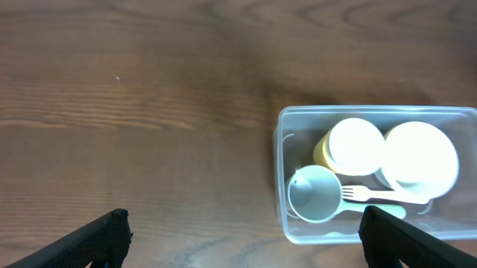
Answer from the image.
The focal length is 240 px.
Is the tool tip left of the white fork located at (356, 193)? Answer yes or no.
Yes

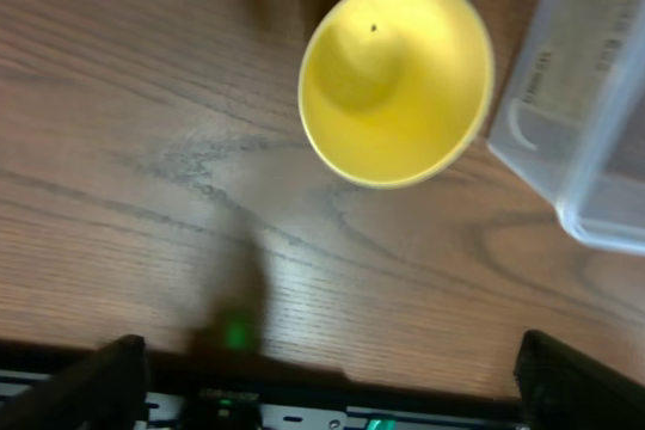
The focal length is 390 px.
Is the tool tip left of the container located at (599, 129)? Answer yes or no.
Yes

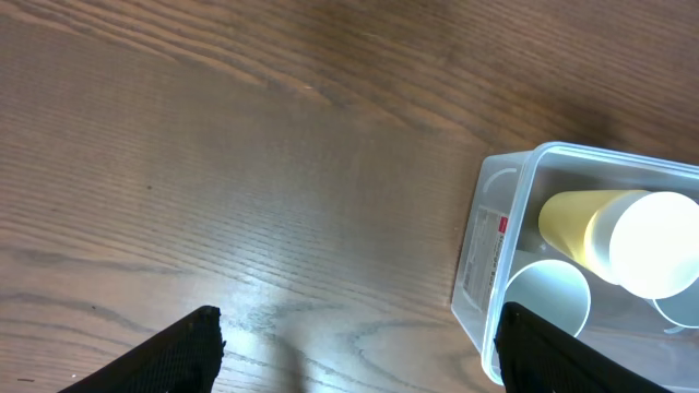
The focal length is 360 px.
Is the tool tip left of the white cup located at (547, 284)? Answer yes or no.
Yes

